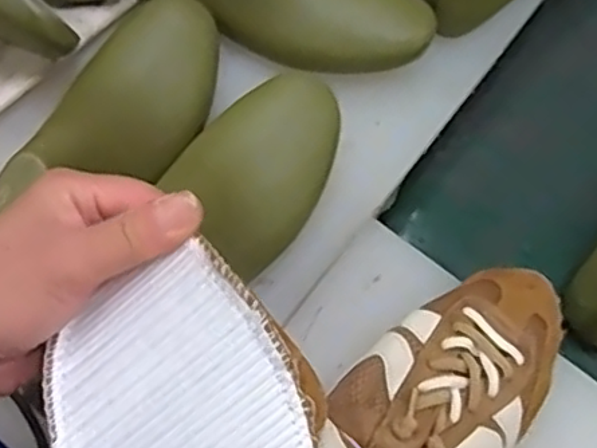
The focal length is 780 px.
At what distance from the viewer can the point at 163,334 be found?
270mm

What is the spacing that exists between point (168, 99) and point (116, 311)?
24.9cm

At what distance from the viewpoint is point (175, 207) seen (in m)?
0.27

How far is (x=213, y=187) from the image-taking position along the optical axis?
449mm

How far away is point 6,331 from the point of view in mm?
265

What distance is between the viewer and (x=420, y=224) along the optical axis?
55.9cm

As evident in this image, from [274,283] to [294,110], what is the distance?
10.8 cm

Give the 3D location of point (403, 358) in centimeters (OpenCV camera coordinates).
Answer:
(5.5, 7.1, 41.7)

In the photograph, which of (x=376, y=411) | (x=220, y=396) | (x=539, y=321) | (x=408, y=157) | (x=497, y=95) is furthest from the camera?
(x=497, y=95)

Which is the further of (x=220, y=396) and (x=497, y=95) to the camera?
(x=497, y=95)

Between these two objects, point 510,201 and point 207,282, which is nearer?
point 207,282

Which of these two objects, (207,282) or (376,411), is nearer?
(207,282)

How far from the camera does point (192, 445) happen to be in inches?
10.26

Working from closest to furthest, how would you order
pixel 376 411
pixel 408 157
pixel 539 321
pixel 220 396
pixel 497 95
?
pixel 220 396, pixel 376 411, pixel 539 321, pixel 408 157, pixel 497 95

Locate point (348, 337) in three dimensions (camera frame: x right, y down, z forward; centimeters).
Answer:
(2.9, 6.9, 47.9)

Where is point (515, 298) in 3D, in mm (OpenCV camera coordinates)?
(126, 43, 462)

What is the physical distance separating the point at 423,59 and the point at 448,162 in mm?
79

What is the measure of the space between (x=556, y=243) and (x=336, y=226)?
171 millimetres

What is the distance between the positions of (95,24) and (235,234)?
0.20 m

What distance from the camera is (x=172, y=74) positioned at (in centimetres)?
50.2

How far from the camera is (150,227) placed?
0.895ft

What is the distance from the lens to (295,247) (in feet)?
1.61

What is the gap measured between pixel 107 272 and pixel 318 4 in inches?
12.03
